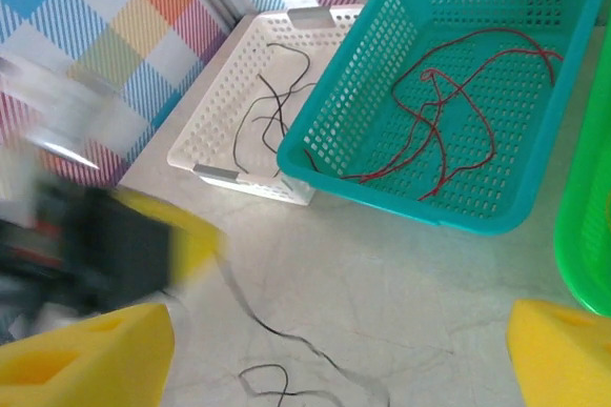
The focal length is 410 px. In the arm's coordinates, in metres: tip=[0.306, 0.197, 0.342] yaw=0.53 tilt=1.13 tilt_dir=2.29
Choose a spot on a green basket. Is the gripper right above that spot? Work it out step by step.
Green basket: at (573, 240)
Going straight down, the gripper lands: below the image
Gap right in the image ≈ 0.096 m
Gap up in the image ≈ 0.108 m
Image right, in the arm's axes = (cos(yaw), sin(yaw)) = (cos(0.53), sin(0.53)) = (0.863, 0.506)
Image up, in the arm's axes = (-sin(yaw), cos(yaw)) = (-0.506, 0.863)
Move = gap right * image right + gap up * image up = 0.096 * (0.863, 0.506) + 0.108 * (-0.506, 0.863) = (0.028, 0.142) m
Target = tip + move = (0.306, 0.197) + (0.028, 0.142) = (0.334, 0.339) m
Distance to move = sqrt(0.028^2 + 0.142^2) = 0.145 m
Lined up (within 0.02 m)? 0.145 >= 0.02, so no
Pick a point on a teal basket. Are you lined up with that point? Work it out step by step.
Teal basket: at (347, 82)
Going straight down, the gripper lands: below the image
Gap right in the image ≈ -0.077 m
Gap up in the image ≈ 0.361 m
Image right, in the arm's axes = (cos(yaw), sin(yaw)) = (cos(0.53), sin(0.53)) = (0.863, 0.506)
Image up, in the arm's axes = (-sin(yaw), cos(yaw)) = (-0.506, 0.863)
Move = gap right * image right + gap up * image up = -0.077 * (0.863, 0.506) + 0.361 * (-0.506, 0.863) = (-0.249, 0.273) m
Target = tip + move = (0.306, 0.197) + (-0.249, 0.273) = (0.057, 0.470) m
Distance to move = sqrt((-0.249)^2 + 0.273^2) = 0.369 m
Lined up (within 0.02 m)? 0.369 >= 0.02, so no
